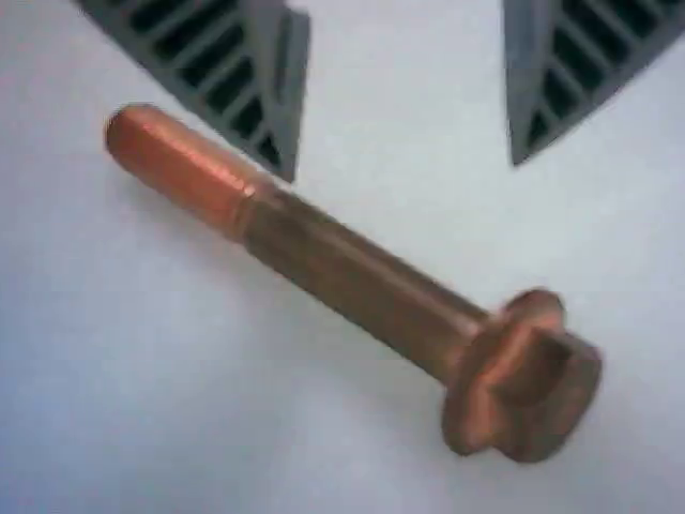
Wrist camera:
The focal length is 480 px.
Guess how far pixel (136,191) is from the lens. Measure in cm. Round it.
Maybe 15 cm.
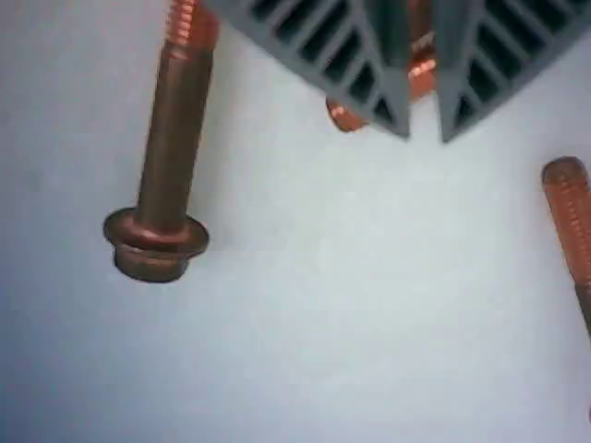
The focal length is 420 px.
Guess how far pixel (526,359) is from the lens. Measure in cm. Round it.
Maybe 15 cm.
